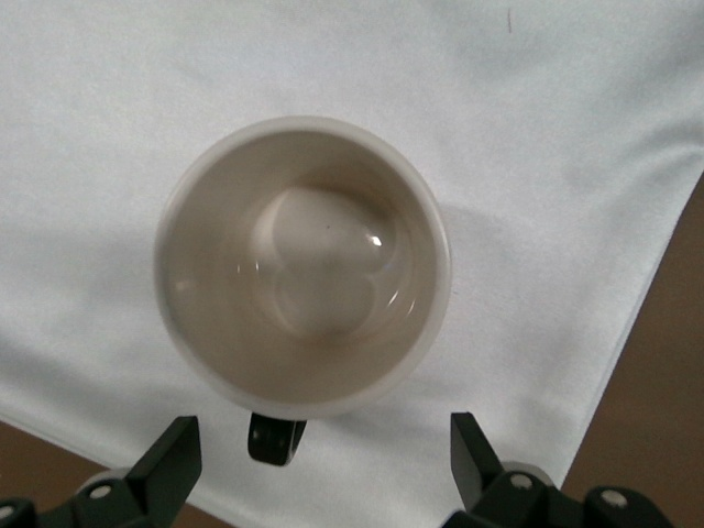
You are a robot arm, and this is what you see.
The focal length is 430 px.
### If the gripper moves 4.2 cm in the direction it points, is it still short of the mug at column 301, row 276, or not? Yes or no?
yes

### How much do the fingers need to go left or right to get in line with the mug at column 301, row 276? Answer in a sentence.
The left/right displacement of the mug at column 301, row 276 relative to the tool tip is 0.015 m left.

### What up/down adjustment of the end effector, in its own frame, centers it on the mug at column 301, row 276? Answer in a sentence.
The gripper's vertical error to the mug at column 301, row 276, expressed in its own frame, is 0.048 m up.

